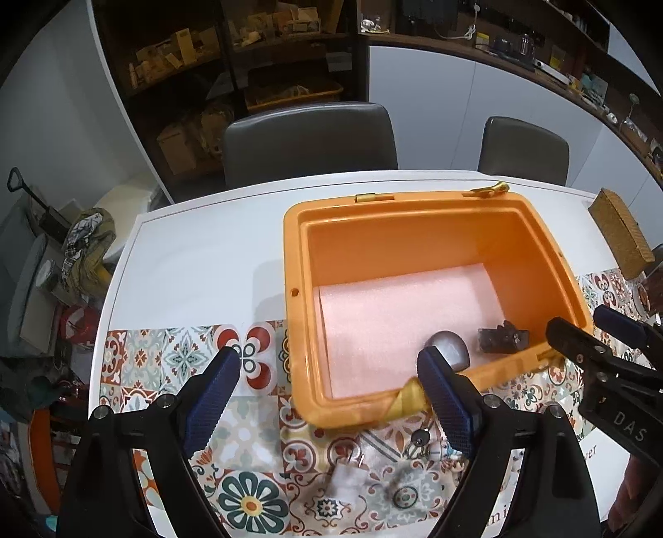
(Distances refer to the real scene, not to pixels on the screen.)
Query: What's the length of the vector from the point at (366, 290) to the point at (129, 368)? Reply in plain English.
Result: Close to 15.6 inches.
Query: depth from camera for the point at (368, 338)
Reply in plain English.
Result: The point at (368, 338) sits about 12.1 inches away.
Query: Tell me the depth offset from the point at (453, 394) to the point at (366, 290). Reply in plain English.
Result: It's 10.3 inches farther away.
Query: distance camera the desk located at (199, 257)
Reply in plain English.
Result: Its depth is about 15.8 inches.
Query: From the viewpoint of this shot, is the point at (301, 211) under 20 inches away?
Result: yes
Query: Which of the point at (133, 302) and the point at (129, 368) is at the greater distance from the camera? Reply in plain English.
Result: My answer is the point at (133, 302).
